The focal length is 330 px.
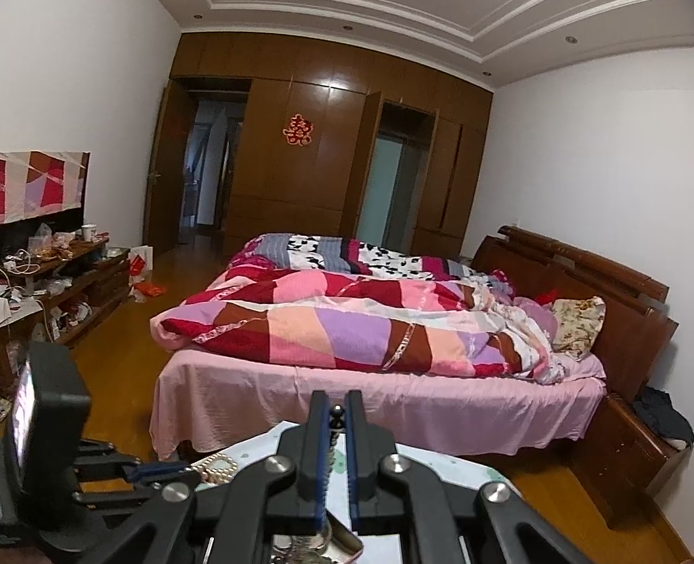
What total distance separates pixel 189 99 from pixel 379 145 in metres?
2.438

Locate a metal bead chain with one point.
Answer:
(337, 411)

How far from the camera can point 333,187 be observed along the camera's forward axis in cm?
331.4

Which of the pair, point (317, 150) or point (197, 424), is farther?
point (317, 150)

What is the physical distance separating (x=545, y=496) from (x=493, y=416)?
1.950 feet

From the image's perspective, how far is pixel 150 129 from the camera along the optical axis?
2.554m

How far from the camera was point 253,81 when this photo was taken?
2.838m

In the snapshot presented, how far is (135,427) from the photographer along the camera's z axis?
1045 millimetres

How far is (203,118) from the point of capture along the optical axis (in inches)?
154.67

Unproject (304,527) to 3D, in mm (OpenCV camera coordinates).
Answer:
(-10, 57, 60)

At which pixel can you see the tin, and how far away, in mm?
[340, 540], 314 mm

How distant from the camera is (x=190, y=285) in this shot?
2.686 meters

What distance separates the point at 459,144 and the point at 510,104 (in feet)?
2.643

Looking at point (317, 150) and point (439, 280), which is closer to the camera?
point (439, 280)

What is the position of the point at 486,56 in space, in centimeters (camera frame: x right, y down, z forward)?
(144.3, -235.6, 254.4)

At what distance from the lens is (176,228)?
12.418 feet

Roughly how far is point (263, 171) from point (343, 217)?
965 millimetres

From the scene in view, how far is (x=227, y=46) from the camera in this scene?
8.733 ft

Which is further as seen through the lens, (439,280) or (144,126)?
(144,126)
